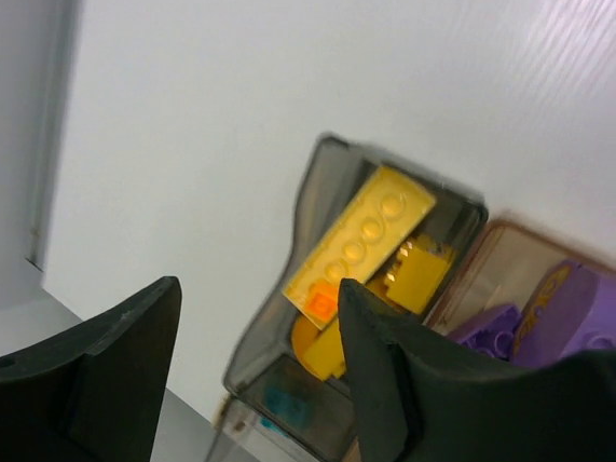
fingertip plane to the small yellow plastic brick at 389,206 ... 6.8 cm
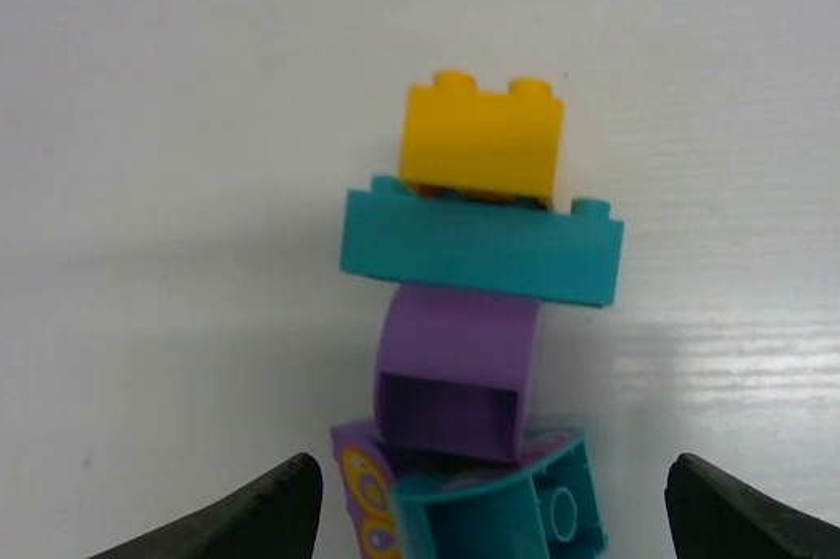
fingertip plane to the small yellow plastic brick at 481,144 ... 3.8 cm
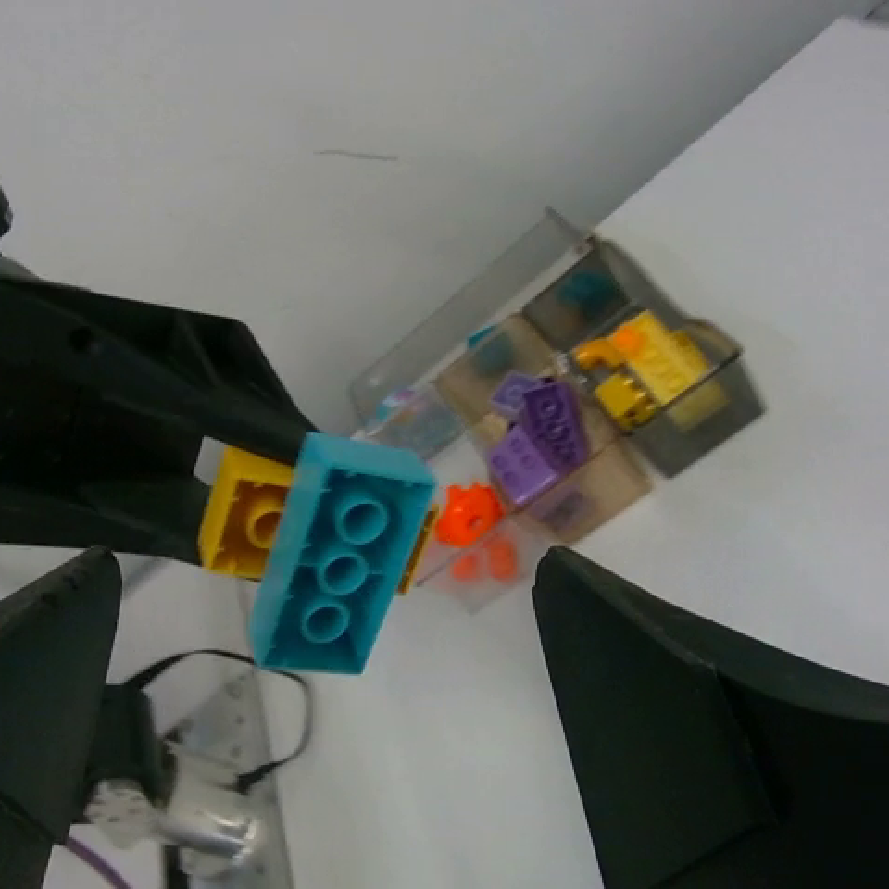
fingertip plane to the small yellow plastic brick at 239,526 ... 4.0 cm
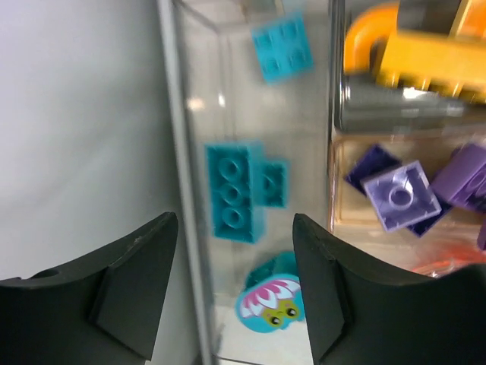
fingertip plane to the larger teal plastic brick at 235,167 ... 4.7 cm
